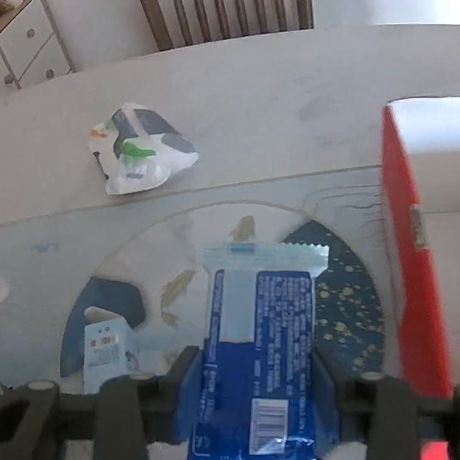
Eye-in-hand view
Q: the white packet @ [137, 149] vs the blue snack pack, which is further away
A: the white packet
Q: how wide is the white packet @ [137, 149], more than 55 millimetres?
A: yes
